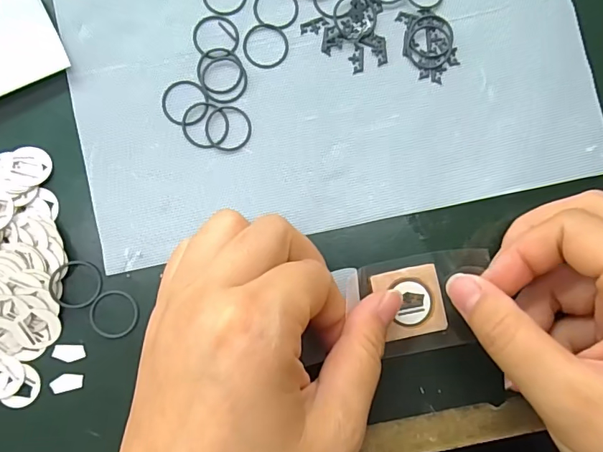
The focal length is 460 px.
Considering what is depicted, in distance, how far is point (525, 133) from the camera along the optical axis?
0.680 ft

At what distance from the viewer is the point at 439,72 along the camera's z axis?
211 mm

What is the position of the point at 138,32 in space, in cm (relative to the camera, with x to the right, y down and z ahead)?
(-7.5, -8.8, 20.8)

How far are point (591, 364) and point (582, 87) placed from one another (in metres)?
0.129

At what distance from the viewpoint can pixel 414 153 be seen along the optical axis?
0.207m

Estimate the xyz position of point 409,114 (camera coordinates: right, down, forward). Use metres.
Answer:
(0.050, -0.051, 0.209)

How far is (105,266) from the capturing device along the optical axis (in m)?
0.198

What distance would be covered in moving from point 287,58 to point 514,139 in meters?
0.110

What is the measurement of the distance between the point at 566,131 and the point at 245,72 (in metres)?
0.150

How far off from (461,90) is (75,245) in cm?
18.7

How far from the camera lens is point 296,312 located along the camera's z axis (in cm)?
14.4

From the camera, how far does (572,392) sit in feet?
0.483

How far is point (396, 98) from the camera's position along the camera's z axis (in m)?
0.210

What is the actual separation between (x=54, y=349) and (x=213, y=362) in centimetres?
10.3

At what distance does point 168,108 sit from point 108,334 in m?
0.103

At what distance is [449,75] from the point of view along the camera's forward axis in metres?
0.211

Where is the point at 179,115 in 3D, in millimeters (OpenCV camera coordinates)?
(-55, -49, 204)

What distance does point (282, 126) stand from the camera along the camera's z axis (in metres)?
0.208
